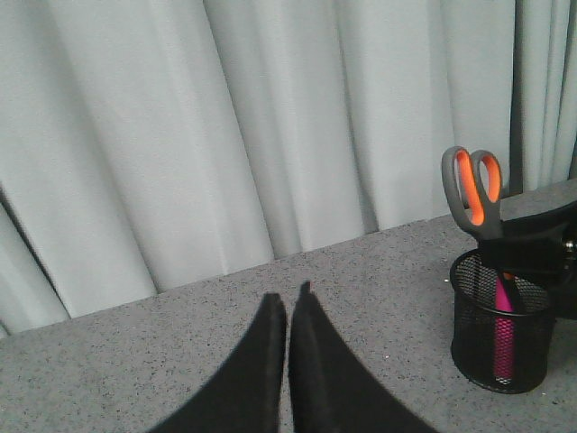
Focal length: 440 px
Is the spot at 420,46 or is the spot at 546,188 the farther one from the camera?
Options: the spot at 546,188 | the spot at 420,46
the spot at 546,188

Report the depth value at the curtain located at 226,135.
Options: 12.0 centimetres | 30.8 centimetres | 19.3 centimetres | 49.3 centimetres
49.3 centimetres

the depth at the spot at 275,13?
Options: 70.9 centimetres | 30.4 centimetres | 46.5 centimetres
46.5 centimetres

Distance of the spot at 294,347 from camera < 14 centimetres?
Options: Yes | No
Yes

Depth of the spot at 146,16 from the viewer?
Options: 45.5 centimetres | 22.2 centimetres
45.5 centimetres

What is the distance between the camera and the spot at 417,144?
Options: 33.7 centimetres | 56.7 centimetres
56.7 centimetres

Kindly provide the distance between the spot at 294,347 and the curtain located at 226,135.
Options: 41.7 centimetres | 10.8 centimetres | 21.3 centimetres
41.7 centimetres

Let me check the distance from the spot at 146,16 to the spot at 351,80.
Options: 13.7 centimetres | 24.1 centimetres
24.1 centimetres

